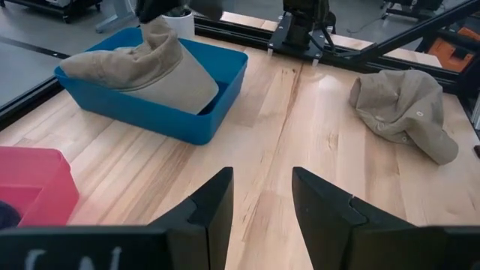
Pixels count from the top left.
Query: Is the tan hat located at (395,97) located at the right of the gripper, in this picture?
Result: yes
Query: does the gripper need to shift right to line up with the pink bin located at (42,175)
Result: no
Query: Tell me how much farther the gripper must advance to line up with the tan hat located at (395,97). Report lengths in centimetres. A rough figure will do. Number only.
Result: 32
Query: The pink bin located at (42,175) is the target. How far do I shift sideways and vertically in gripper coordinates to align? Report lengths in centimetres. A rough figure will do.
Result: 24 left / 8 down
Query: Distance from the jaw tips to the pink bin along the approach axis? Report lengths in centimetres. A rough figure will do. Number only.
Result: 15
